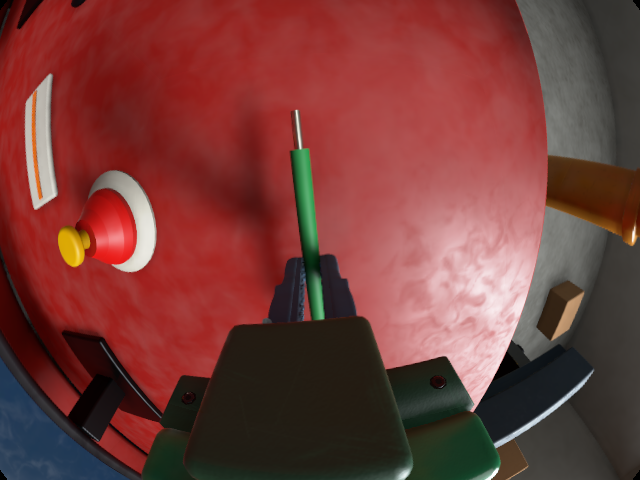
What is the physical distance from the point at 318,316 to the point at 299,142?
4.88 inches

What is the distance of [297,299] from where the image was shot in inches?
4.49

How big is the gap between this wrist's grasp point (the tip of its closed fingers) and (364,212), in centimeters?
6.6

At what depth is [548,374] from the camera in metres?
0.638

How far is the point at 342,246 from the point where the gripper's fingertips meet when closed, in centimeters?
4.7

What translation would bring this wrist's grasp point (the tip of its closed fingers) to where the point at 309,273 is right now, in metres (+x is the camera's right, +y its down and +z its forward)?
(-0.002, 0.004, -0.006)

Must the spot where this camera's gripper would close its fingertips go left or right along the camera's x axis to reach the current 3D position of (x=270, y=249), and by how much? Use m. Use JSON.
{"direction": "left", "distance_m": 0.038}

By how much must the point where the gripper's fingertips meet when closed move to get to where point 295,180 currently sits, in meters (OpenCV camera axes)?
(-0.010, -0.055, -0.026)

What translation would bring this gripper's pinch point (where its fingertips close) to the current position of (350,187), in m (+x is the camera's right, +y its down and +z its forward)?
(0.030, -0.061, 0.021)

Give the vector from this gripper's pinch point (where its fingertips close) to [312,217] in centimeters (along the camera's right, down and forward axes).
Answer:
(0.1, -3.3, -1.8)

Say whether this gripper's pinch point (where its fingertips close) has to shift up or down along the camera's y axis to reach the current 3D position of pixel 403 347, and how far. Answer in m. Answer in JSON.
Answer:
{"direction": "down", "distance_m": 0.110}

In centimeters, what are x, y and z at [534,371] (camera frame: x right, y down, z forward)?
(111.4, 68.3, 73.4)

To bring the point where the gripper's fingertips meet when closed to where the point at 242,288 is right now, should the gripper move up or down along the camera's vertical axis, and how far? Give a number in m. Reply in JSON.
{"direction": "down", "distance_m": 0.028}

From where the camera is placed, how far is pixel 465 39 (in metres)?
0.140

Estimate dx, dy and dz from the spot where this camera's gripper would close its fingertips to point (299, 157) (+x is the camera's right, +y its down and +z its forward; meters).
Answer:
(-0.007, -0.068, -0.032)

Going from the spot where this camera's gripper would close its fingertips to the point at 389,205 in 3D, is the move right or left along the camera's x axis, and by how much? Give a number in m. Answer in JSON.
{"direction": "right", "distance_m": 0.065}

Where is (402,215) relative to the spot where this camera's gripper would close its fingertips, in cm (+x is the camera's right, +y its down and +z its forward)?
(7.8, -4.0, 3.1)

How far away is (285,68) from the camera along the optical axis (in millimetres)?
154
